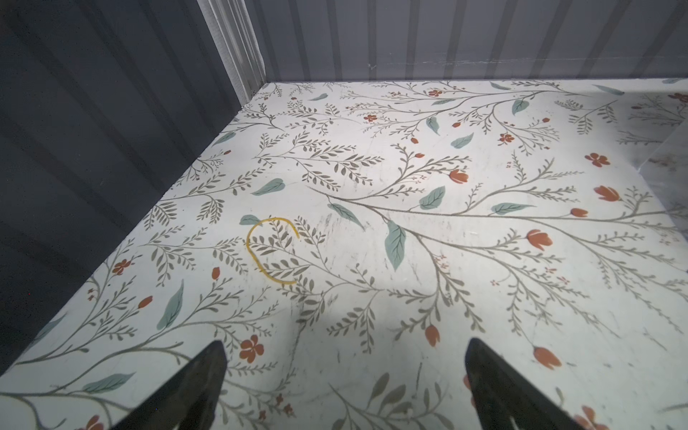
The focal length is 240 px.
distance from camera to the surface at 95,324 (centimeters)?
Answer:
about 16.9cm
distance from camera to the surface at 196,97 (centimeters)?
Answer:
about 33.7cm
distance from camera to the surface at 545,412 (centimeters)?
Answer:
about 6.1cm
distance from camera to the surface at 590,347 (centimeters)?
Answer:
about 12.8cm
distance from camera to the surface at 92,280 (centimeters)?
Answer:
about 19.1cm
